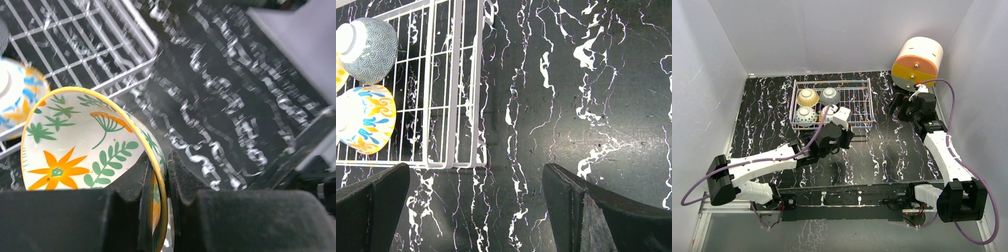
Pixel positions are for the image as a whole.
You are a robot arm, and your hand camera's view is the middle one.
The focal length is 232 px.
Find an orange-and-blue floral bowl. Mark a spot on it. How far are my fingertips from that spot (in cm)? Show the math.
Where the fingertips would meet: at (475, 167), depth ≈ 14.9 cm
Orange-and-blue floral bowl: at (364, 118), depth ≈ 34.1 cm
Ahead = object depth - fingertip depth = 34.1 - 14.9 = 19.2 cm
Right of the fingertips ≈ -17.5 cm
Down from the fingertips ≈ -5.0 cm
Straight-line distance = √(ahead² + right² + down²) = √(19.2² + (-17.5)² + (-5.0)²) = 26.5 cm
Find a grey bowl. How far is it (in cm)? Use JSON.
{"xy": [373, 48], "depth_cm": 35.8}
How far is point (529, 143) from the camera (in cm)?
32.1
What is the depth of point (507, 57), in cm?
34.8
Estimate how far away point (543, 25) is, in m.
0.328
